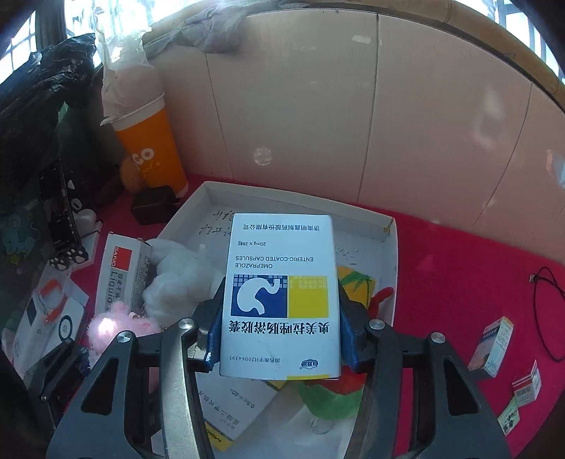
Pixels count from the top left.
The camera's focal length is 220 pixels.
Question: the depth at the blue-and-yellow white capsule box at (281,293)? Tell me briefly.
Answer: Approximately 0.091 m.

Question: For this image, determine the depth of the shallow white cardboard tray at (390,247). Answer in a sentence.
Answer: The depth is 0.210 m.

Question: Is the surface at (332,171) at a shallower depth than the surface at (281,253)?
Answer: Nope.

Question: Estimate the distance between the camera and the surface at (230,255). Answer in a sentence.
Answer: It's roughly 0.099 m from the lens.

Question: Distance between the shallow white cardboard tray at (390,247) and the blue-and-yellow white capsule box at (281,293) please
Answer in a sentence.
Answer: It comes to 0.168 m.

Question: What's the depth of the surface at (249,285) in this frame? Tell me briefly.
Answer: Roughly 0.092 m.

Question: Depth estimate for the surface at (214,339), please. Tell me briefly.
Answer: 0.076 m, roughly.

Question: Could you figure out which of the surface at (213,155) and the surface at (267,120) is farther away? Answer in a sentence.
Answer: The surface at (213,155) sits farther back.

